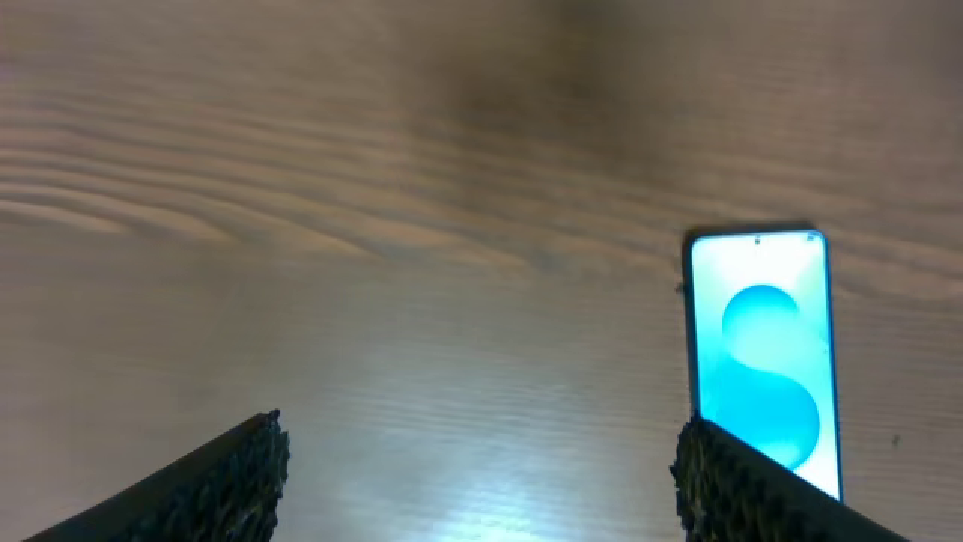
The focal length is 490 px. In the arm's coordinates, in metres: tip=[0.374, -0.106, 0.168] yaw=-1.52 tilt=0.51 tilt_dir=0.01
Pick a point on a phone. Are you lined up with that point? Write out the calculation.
Phone: pixel (754, 265)
Spot straight below the gripper: (476, 351)
Error right in the image: about 0.148 m
Error up in the image: about 0.048 m
Image right, in the arm's axes = (cos(yaw), sin(yaw)) = (cos(-1.52), sin(-1.52)) = (0.051, -0.999)
Image up, in the arm's axes = (-sin(yaw), cos(yaw)) = (0.999, 0.051)
Move = error right * image right + error up * image up = 0.148 * (0.051, -0.999) + 0.048 * (0.999, 0.051) = (0.056, -0.145) m
Target = tip + move = (0.374, -0.106) + (0.056, -0.145) = (0.430, -0.251) m
Length of the move = sqrt(0.056^2 + (-0.145)^2) = 0.155 m
Lined up (within 0.02 m)? 0.155 >= 0.02, so no
